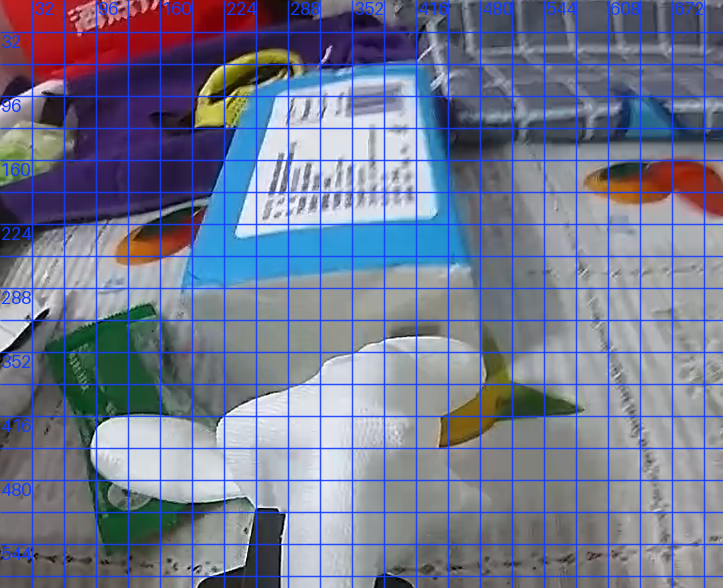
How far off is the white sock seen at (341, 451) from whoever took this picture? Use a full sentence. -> The distance from the camera to the white sock seen at (341, 451) is 9.8 centimetres.
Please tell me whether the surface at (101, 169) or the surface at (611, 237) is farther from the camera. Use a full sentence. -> Of the surface at (101, 169) and the surface at (611, 237), the one sitting further away is the surface at (101, 169).
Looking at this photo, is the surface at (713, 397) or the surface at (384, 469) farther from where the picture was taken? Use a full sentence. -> For the surface at (713, 397) versus the surface at (384, 469), the deeper object is the surface at (713, 397).
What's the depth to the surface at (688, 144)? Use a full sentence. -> The surface at (688, 144) has a depth from the camera of 29.8 centimetres.
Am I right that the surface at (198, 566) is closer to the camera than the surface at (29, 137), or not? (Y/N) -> Y
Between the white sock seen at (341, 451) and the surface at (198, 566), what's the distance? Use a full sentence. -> Measured in 3D, the distance from the white sock seen at (341, 451) to the surface at (198, 566) is 9.5 centimetres.
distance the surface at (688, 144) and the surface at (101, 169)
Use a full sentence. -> Between the surface at (688, 144) and the surface at (101, 169), the distance is 33.8 centimetres.
